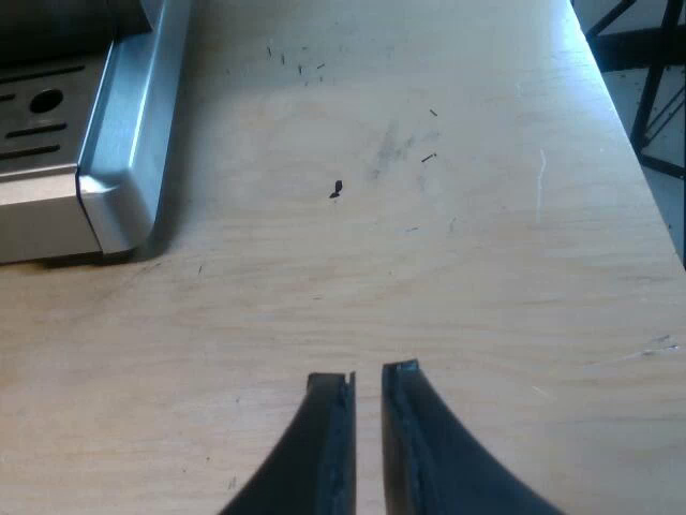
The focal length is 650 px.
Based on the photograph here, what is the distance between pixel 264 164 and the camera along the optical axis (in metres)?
0.39

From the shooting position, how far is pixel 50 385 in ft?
1.04

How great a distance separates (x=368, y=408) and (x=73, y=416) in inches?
5.42

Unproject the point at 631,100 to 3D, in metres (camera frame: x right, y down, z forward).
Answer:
(0.602, -0.365, 1.425)

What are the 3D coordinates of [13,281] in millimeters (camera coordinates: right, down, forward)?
(-184, 7, 359)

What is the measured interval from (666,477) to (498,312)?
96 mm

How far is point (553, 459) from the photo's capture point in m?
0.27

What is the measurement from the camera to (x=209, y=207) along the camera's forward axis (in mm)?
372

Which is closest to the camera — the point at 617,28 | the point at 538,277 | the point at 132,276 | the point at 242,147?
the point at 538,277

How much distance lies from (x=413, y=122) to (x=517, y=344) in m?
0.16

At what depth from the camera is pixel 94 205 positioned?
31.9 centimetres

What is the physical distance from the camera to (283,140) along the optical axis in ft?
1.30

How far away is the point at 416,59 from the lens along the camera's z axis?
0.42 m

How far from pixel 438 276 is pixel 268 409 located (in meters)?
0.10

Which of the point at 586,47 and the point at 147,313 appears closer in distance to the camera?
the point at 147,313

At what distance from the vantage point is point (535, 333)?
299mm

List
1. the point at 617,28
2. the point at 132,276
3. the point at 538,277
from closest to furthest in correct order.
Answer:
the point at 538,277 < the point at 132,276 < the point at 617,28

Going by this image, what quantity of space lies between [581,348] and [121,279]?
234 millimetres

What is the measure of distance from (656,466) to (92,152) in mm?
290

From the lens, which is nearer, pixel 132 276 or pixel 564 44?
pixel 132 276

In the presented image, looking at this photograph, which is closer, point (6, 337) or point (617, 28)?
point (6, 337)

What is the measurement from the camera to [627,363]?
0.28 metres

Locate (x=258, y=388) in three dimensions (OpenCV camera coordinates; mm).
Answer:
(-43, 55, 302)
